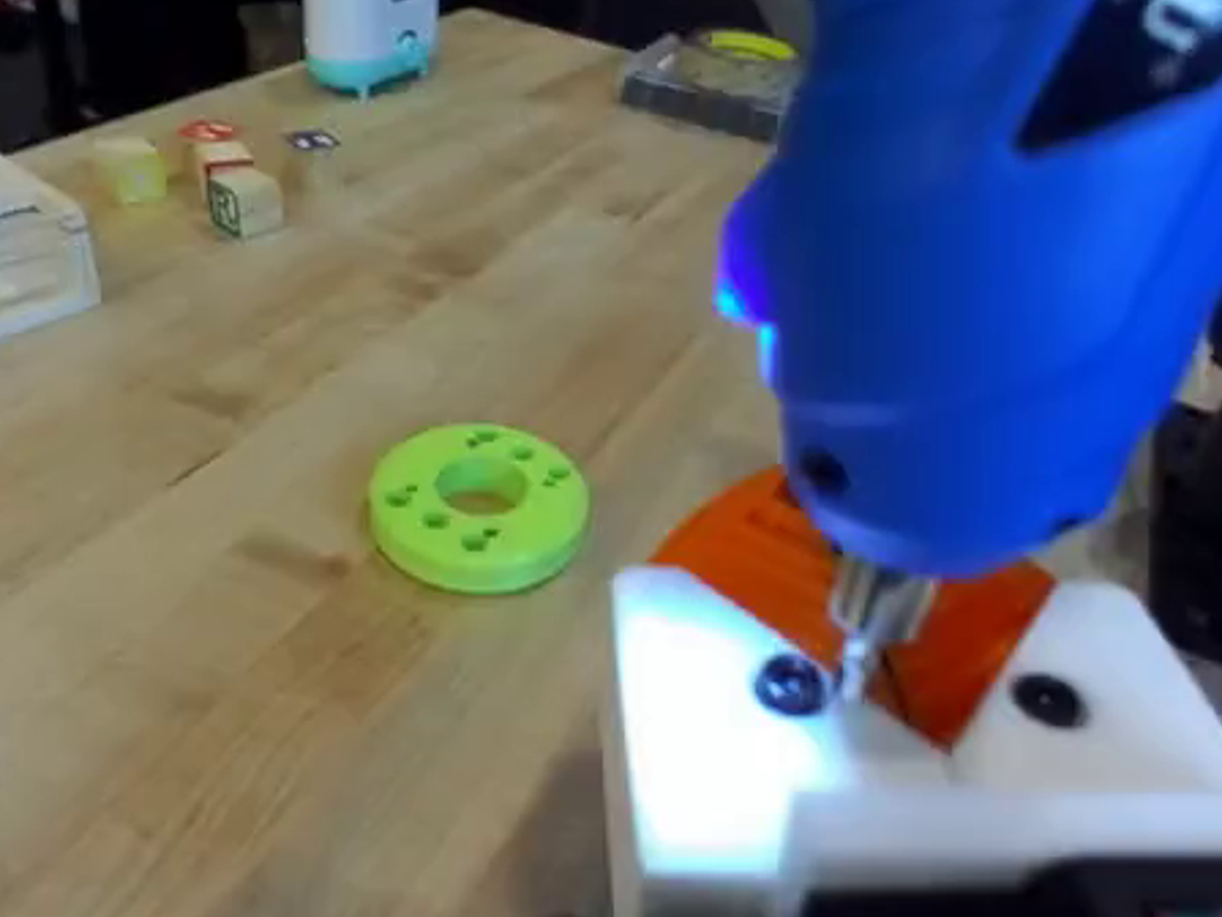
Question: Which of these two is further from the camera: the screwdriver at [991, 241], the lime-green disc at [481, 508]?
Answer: The lime-green disc

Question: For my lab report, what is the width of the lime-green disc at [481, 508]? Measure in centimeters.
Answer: Roughly 8.6cm

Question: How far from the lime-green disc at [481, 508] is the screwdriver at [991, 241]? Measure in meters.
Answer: Roughly 0.343m

